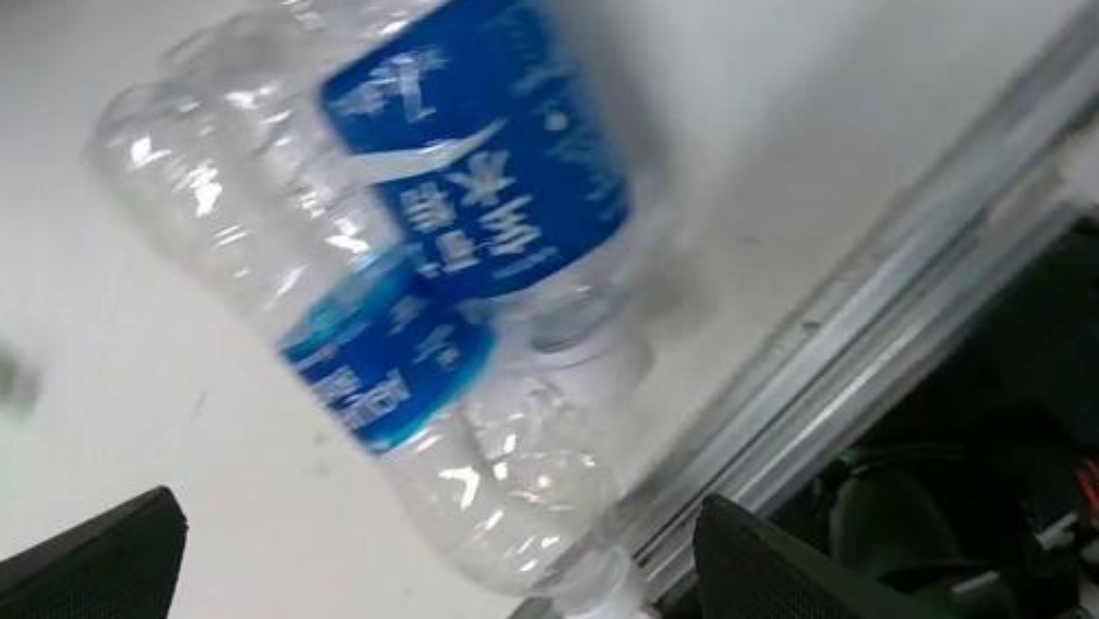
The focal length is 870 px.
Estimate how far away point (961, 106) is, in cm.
22.8
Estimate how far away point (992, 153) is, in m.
0.232
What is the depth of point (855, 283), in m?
0.261
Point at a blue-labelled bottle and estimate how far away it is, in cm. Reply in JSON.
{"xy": [439, 69], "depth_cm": 19.5}
